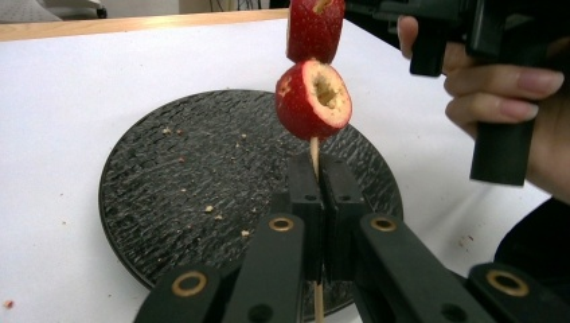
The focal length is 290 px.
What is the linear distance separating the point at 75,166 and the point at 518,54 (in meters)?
0.28

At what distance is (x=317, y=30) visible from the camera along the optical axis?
0.10 m

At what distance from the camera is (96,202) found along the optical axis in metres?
0.19

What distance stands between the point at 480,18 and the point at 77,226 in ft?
0.82

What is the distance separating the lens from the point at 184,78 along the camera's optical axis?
31.8 centimetres

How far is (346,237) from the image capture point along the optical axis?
0.254 feet

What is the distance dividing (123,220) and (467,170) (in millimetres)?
309

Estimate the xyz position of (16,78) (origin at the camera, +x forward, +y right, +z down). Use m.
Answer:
(0.266, -0.246, -0.076)

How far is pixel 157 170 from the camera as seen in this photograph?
0.20 metres

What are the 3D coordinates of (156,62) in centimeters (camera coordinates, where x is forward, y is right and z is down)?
(33.0, -14.6, -11.3)

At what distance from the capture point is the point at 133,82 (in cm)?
29.4

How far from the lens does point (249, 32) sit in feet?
1.44

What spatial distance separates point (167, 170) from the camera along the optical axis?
20.6 centimetres

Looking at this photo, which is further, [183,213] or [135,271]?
[183,213]

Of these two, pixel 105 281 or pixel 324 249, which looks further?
pixel 105 281

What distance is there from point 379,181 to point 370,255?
0.578 feet

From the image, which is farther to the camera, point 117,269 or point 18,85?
point 18,85

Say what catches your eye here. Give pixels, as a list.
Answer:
- wooden skewer (312, 150)
